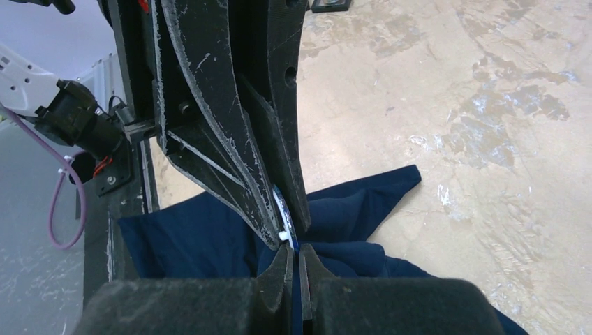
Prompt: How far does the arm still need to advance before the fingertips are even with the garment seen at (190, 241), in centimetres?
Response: 15.8 cm

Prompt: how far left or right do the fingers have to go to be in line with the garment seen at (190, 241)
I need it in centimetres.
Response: left: 14.6 cm

